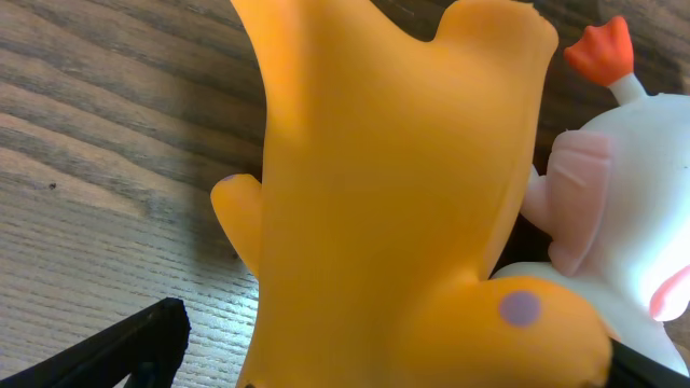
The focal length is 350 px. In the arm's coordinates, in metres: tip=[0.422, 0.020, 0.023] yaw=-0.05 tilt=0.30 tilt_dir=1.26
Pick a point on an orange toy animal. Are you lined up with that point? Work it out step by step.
Orange toy animal: pixel (368, 232)
Where the gripper would land: (344, 318)
Offset right in the picture ≈ 0.004 m
Offset up in the picture ≈ 0.029 m
Picture right, in the arm's axes = (cos(yaw), sin(yaw)) = (cos(-0.05), sin(-0.05)) = (0.999, -0.050)
Picture up, in the arm's axes = (-sin(yaw), cos(yaw)) = (0.050, 0.999)
Move = offset right * picture right + offset up * picture up = 0.004 * (0.999, -0.050) + 0.029 * (0.050, 0.999) = (0.005, 0.029) m
New position = tip + move = (0.422, 0.020) + (0.005, 0.029) = (0.427, 0.049) m
Length of the move = sqrt(0.005^2 + 0.029^2) = 0.029 m
Lined up (within 0.02 m)? 0.029 >= 0.02, so no
